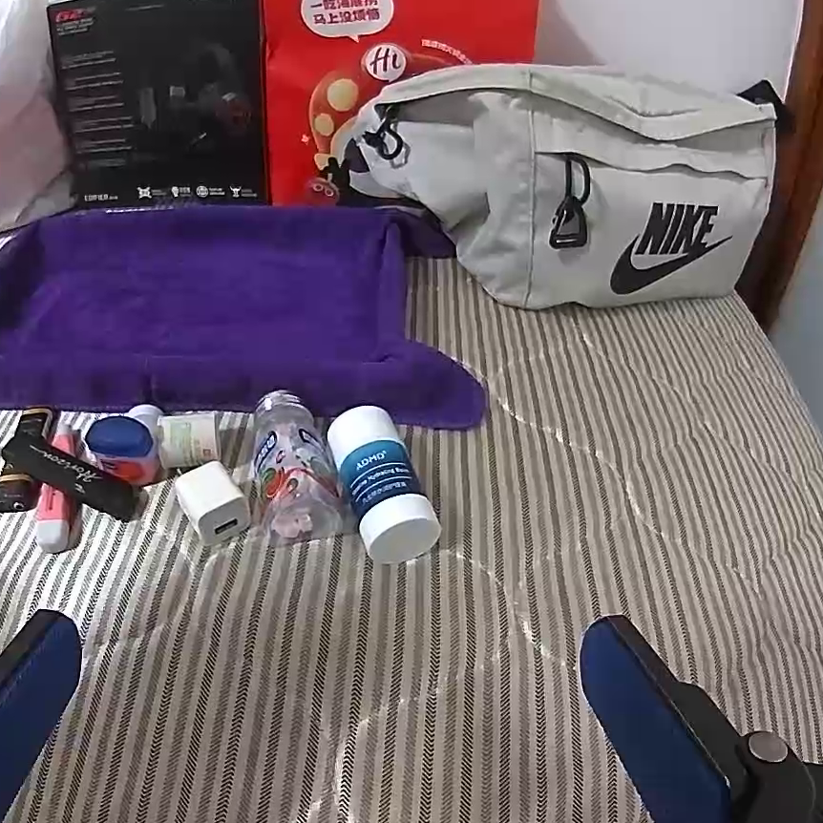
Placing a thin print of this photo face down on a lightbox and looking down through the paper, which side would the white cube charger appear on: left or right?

Right.

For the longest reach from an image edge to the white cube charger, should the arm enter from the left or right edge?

Right.

